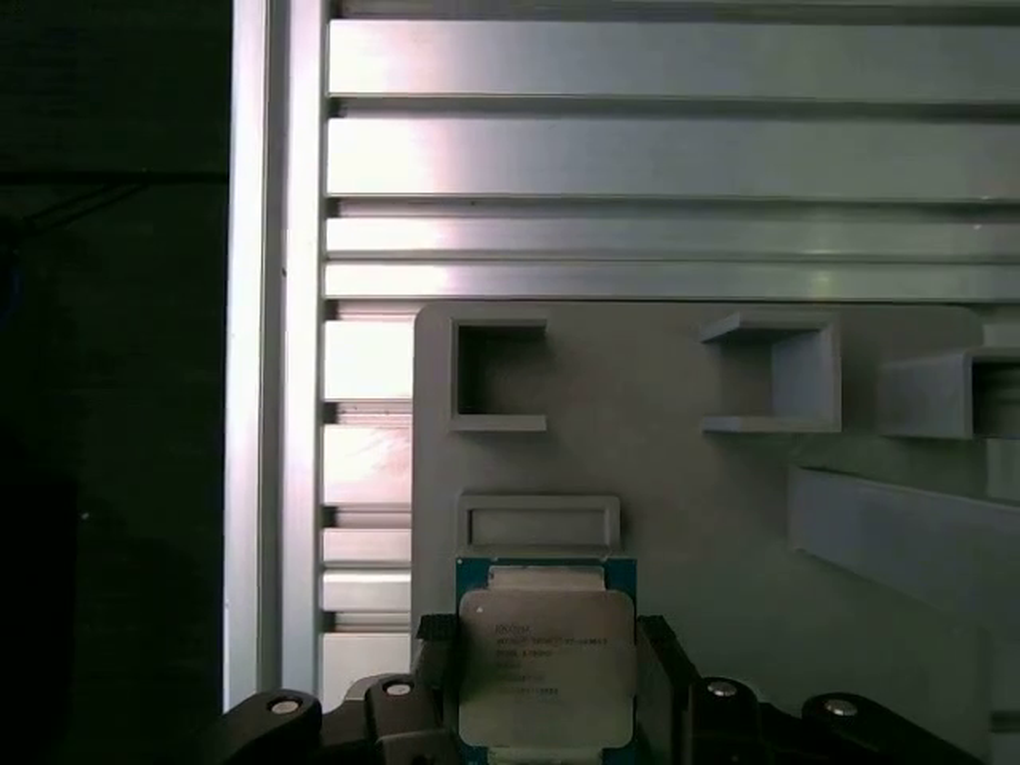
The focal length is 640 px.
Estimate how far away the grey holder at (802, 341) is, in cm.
20.6
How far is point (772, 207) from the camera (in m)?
0.25
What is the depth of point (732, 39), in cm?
24.8
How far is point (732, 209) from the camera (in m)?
0.25
